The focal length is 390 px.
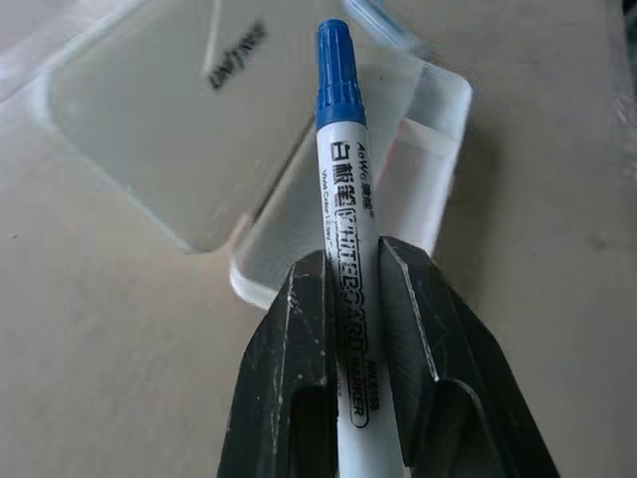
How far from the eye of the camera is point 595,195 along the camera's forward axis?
0.858 ft

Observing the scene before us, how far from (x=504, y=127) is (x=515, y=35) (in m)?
0.127

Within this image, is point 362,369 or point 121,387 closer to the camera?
point 362,369

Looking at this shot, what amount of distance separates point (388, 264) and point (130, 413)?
114 mm

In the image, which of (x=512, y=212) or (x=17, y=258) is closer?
(x=17, y=258)

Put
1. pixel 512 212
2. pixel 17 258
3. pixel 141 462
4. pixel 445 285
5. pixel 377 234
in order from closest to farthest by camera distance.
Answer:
pixel 445 285
pixel 377 234
pixel 141 462
pixel 17 258
pixel 512 212

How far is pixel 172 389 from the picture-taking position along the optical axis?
148 mm

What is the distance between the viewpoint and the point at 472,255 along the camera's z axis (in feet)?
0.695

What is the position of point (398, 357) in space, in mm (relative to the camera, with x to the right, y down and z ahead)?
(16, 23, 77)

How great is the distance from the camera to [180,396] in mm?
147

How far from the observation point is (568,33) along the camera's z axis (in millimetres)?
361

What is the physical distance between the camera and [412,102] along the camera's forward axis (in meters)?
0.259

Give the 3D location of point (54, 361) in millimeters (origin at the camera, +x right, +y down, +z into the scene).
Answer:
(-97, 45, 143)

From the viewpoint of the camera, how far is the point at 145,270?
0.166 m

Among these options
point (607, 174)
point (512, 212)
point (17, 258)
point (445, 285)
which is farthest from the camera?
point (607, 174)

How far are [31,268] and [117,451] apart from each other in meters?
0.080

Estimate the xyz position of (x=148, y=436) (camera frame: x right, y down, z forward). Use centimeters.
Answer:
(-6.0, 7.1, 13.9)

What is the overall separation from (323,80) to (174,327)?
0.364ft

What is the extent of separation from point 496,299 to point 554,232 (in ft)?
0.235

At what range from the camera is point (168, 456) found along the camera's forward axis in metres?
0.137

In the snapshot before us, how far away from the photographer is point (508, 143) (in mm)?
265

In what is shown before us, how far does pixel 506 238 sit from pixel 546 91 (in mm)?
163

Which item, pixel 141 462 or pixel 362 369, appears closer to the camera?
pixel 362 369
